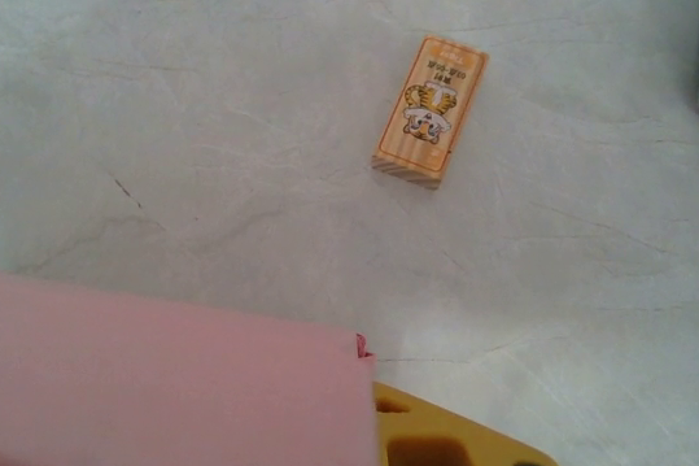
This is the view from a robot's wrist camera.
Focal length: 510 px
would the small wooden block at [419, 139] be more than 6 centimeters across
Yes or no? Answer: no
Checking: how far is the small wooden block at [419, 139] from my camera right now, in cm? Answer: about 20.2 centimeters
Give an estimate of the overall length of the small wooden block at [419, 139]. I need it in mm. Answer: about 62 millimeters
